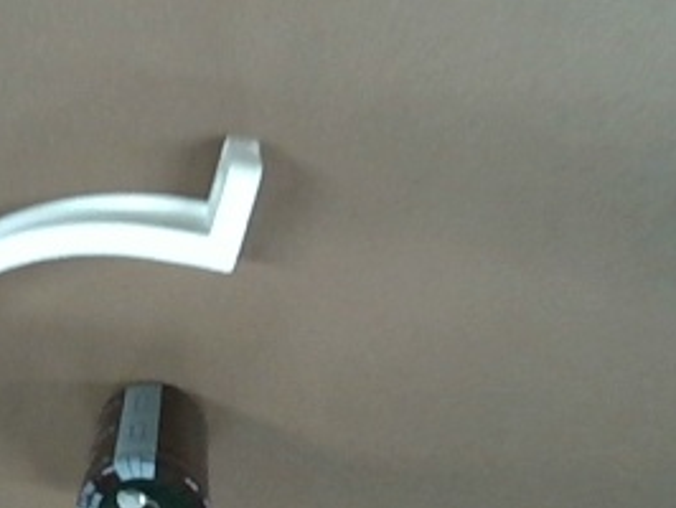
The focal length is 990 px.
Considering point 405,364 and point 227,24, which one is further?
point 405,364

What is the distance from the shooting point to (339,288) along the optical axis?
25.1 centimetres

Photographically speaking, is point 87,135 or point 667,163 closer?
point 87,135

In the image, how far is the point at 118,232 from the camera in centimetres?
21.6

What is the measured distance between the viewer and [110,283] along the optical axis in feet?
0.796

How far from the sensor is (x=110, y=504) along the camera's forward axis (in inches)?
8.18

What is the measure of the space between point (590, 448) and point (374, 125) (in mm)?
104

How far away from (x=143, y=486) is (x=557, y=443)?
11.6 cm

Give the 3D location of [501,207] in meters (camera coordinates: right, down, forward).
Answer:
(0.039, -0.011, 0.251)

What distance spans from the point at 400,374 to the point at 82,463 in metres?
0.087

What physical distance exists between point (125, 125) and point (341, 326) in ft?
0.243

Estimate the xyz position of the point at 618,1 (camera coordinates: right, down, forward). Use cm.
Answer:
(6.3, -5.8, 24.3)

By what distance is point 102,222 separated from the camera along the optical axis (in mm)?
216

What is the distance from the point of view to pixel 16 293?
24.0 centimetres

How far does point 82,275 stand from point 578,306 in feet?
0.409

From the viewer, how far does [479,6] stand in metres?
0.238

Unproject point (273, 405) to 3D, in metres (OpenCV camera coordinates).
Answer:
(-0.017, 0.039, 0.257)

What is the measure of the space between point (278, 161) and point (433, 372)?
0.224 feet

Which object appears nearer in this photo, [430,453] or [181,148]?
[181,148]

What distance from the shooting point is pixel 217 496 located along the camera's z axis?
0.262 m

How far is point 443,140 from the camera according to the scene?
24.5 cm
